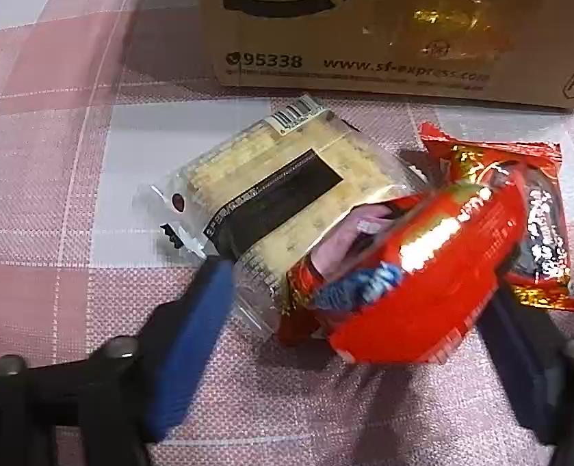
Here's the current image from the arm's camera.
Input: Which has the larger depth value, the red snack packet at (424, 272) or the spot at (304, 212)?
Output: The spot at (304, 212).
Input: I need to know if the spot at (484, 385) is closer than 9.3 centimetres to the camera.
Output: No.
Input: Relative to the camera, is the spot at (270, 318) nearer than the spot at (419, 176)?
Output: Yes.
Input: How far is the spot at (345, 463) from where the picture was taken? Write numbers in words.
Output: Thirteen centimetres.
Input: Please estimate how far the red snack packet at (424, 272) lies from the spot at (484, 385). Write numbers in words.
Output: Nine centimetres.
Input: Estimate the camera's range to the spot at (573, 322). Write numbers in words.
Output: Fifteen centimetres.
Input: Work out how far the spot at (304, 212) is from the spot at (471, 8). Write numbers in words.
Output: Eleven centimetres.
